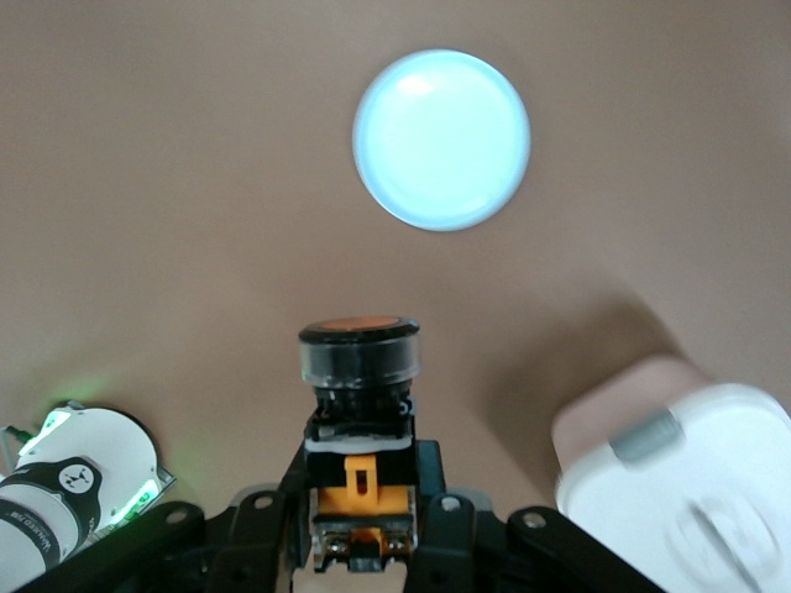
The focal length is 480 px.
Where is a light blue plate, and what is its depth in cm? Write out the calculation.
Location: (440, 124)
Edges: (441, 50), (441, 230)
Apparent span = 230 - 50 = 180 px
Physical span ≈ 18.9 cm
Depth = focal length × physical span / apparent span = 480 × 18.9 / 180 = 50.4 cm
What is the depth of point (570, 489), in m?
0.489
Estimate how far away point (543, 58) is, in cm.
50.5
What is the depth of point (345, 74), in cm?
52.2
